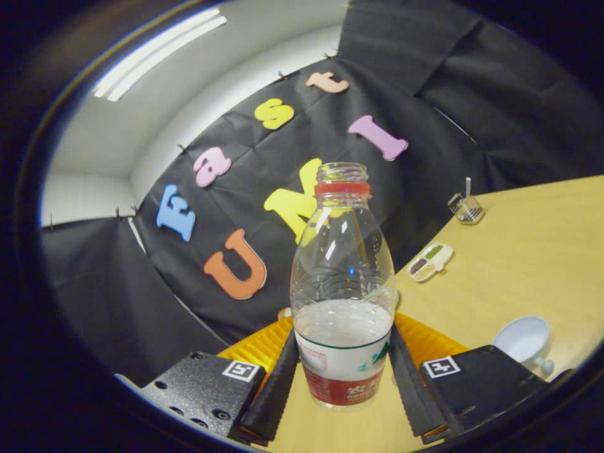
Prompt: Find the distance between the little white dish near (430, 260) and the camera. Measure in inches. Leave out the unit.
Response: 21.8

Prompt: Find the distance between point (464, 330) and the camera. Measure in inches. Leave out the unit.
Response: 9.2

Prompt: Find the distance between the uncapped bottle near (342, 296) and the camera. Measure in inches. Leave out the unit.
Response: 3.6

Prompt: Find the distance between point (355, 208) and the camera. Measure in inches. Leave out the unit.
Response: 3.9

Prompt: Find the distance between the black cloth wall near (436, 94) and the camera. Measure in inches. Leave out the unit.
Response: 26.1

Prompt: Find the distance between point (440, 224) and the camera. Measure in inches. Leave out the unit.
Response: 28.7

